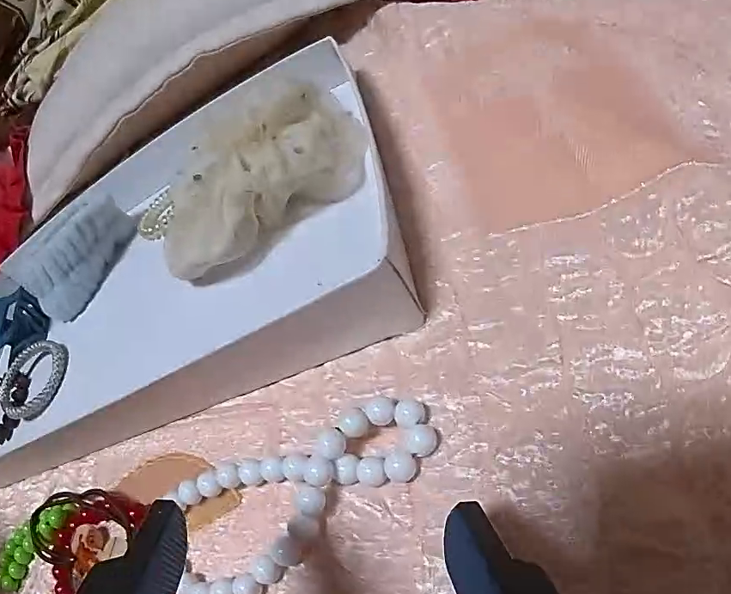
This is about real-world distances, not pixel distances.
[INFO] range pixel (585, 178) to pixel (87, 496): 9.6 in
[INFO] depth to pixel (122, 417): 7.8 in
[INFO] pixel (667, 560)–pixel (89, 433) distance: 8.8 in
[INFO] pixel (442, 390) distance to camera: 6.4 in
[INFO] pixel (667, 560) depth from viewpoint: 4.0 in
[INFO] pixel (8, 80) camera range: 31.3 in
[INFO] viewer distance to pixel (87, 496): 7.9 in
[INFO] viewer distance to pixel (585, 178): 7.2 in
